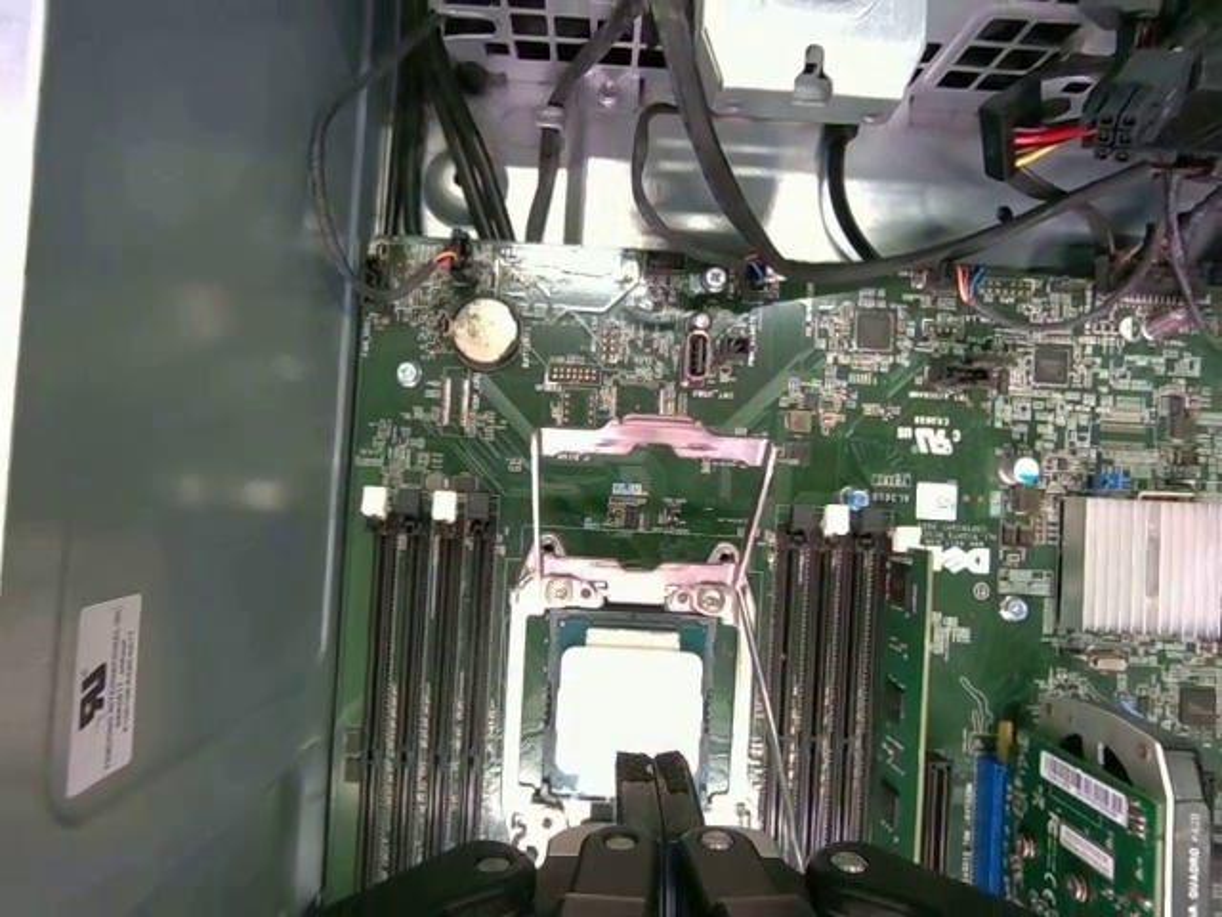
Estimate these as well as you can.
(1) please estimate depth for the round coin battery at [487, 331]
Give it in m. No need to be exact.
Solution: around 0.23 m
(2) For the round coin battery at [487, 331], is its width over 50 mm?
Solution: no
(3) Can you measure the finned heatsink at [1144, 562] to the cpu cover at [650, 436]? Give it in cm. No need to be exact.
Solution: around 16 cm
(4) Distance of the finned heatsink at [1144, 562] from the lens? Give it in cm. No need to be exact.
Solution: around 23 cm
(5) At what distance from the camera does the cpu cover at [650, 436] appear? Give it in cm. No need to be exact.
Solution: around 24 cm
